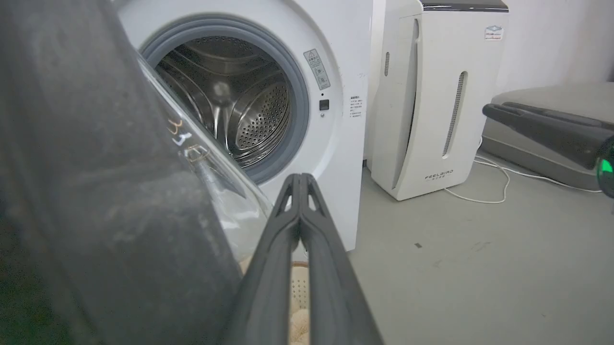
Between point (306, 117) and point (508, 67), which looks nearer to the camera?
point (306, 117)

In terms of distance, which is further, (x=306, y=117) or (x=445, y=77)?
(x=445, y=77)

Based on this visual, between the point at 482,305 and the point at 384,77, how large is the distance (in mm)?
762

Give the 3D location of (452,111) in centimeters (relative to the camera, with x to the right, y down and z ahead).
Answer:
(51.8, -19.6, 80.9)

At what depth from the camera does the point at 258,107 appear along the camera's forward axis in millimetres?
812

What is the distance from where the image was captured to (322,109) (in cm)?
51.0

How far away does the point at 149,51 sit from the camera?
37.5 centimetres

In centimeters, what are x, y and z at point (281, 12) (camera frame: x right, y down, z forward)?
(-4.0, -27.3, 40.6)

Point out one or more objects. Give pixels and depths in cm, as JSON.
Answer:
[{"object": "white FEELBIRD appliance", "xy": [432, 96], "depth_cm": 75.9}]

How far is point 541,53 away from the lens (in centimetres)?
116.7

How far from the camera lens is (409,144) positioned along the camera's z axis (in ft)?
2.778

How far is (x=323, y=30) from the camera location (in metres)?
0.425

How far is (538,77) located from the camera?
4.011 feet

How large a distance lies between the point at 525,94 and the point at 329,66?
1.162 meters

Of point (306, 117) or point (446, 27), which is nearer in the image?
point (306, 117)

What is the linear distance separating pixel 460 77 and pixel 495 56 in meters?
0.145

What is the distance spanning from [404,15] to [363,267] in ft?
2.570

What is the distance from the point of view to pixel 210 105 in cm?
77.9
